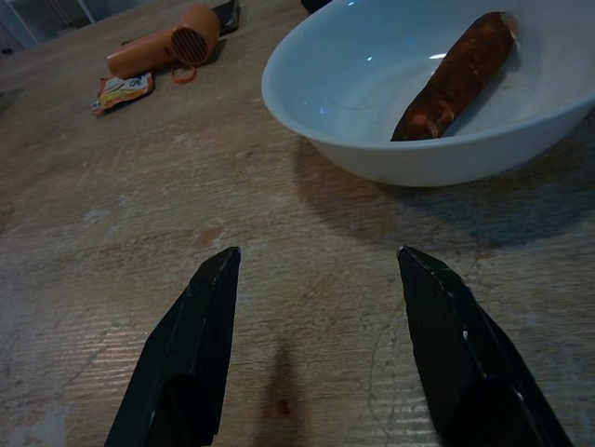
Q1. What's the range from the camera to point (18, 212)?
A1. 11 inches

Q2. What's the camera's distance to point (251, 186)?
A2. 8 inches

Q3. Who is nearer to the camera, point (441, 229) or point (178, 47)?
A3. Point (441, 229)

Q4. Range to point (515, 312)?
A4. 5 inches

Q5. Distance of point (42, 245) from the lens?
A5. 9 inches

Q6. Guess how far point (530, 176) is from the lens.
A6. 6 inches

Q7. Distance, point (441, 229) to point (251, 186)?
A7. 4 inches

